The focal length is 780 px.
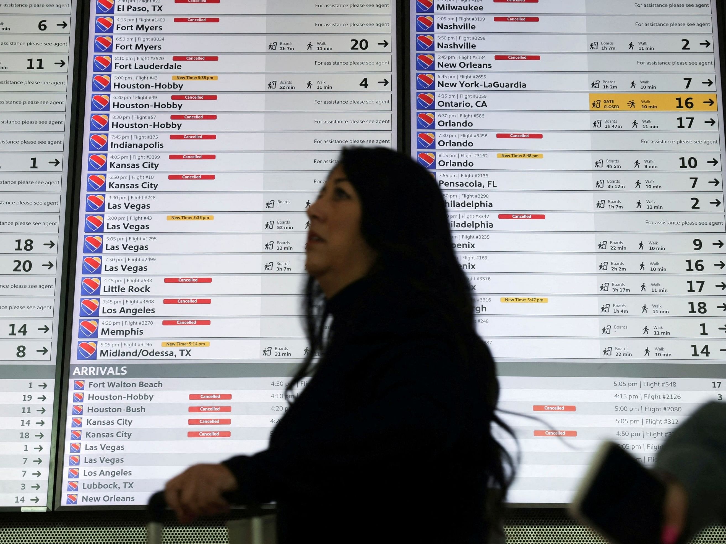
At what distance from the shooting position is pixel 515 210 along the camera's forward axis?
2.39 metres

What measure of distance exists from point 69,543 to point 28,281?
77cm

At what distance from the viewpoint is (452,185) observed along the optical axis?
95.1 inches

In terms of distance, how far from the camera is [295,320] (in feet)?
7.63

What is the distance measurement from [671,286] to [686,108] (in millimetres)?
586

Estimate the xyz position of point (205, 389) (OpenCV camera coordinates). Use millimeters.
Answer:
(-459, 341, 2279)

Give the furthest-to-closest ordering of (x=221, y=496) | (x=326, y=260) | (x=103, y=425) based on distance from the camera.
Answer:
(x=103, y=425) > (x=326, y=260) > (x=221, y=496)

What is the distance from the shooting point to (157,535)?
1.04 metres

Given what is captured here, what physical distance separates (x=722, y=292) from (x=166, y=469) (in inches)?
67.8

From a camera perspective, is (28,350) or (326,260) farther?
(28,350)

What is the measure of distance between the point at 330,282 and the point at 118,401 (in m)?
1.07

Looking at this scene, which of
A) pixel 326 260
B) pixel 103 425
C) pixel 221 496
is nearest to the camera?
pixel 221 496

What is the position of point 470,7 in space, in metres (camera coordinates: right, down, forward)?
(0.35, -0.87, 2.55)

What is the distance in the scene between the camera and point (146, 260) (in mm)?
2366

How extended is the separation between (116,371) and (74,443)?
0.75ft

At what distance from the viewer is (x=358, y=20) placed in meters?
2.53

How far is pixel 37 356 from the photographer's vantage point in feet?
7.60

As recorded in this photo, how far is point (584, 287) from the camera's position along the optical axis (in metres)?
2.34

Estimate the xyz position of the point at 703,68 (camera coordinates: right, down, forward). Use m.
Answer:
(1.10, -0.66, 2.49)

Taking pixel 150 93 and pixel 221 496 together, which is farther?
pixel 150 93

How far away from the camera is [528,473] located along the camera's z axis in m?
2.22

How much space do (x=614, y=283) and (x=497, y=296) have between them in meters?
0.35
